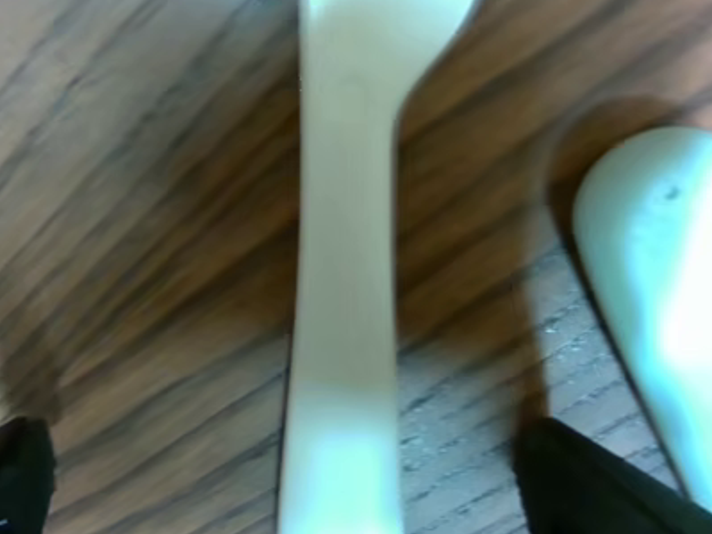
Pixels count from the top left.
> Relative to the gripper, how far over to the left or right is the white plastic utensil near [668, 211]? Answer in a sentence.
I need to move sideways to line up with the white plastic utensil near [668, 211], and the move is 5.1 centimetres to the right.
